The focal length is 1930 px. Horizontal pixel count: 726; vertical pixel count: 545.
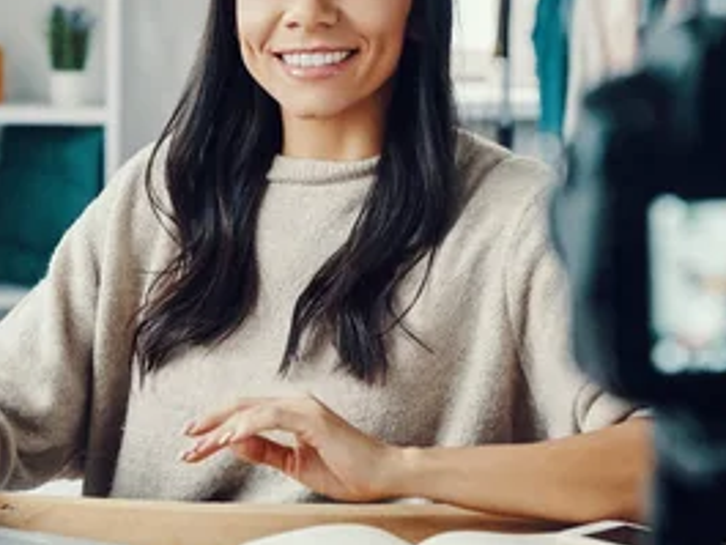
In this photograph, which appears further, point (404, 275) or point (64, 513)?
point (404, 275)

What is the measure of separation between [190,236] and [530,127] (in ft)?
7.49

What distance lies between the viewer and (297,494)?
68.0 inches

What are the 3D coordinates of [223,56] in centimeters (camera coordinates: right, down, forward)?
(-14, -21, 188)

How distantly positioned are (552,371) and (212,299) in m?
0.32

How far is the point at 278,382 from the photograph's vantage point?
5.78ft

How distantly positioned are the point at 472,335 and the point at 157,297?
0.30 metres

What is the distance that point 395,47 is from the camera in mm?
1823

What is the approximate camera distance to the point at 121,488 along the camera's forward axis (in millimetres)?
1822

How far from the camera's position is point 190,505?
1479 mm

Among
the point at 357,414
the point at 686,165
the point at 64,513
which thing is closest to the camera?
the point at 686,165

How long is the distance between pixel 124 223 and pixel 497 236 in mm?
363

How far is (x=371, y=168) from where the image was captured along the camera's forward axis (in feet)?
6.04

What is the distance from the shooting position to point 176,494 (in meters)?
1.78

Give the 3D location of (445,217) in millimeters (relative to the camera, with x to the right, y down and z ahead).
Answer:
(76, -51, 1787)

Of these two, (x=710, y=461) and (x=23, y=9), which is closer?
(x=710, y=461)

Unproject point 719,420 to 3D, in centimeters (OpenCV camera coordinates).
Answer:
(12, 5, 64)

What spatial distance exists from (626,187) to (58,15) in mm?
3269

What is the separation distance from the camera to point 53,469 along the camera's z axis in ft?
6.01

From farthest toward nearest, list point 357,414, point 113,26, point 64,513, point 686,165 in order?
point 113,26 → point 357,414 → point 64,513 → point 686,165

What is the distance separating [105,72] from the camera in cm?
398

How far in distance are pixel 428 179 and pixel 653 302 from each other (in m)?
1.18

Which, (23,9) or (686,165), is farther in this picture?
(23,9)
